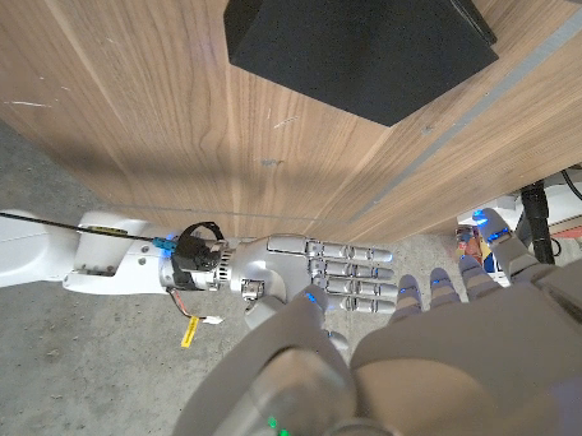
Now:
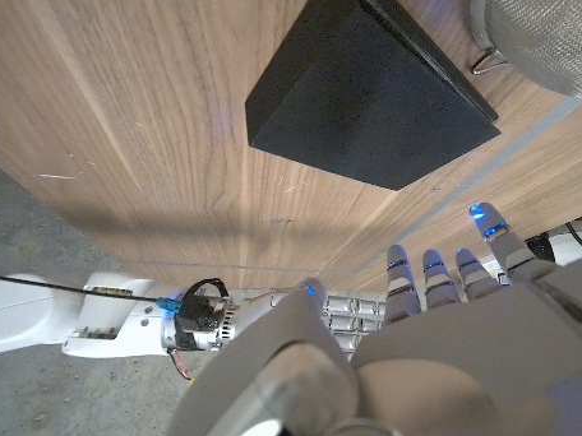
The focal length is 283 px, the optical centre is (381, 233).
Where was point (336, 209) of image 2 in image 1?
[328, 149]
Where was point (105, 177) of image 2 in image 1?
[82, 106]
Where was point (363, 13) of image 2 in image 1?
out of view
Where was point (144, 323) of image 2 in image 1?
[142, 261]
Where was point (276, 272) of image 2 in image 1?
[271, 219]
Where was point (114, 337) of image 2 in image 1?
[112, 274]
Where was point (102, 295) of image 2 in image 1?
[98, 233]
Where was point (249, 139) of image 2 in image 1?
[230, 56]
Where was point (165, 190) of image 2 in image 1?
[148, 123]
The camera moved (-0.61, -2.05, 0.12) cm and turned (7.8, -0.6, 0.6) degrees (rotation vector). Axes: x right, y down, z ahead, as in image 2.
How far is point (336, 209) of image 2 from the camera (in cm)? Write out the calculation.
Match in image 1: (328, 149)
Lens distortion: small, but non-square pixels can throw off triangulation
Depth ≈ 39.5 cm
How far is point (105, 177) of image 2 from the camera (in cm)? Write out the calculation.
Match in image 1: (82, 106)
Lens distortion: small, but non-square pixels can throw off triangulation
Depth ≈ 29.9 cm
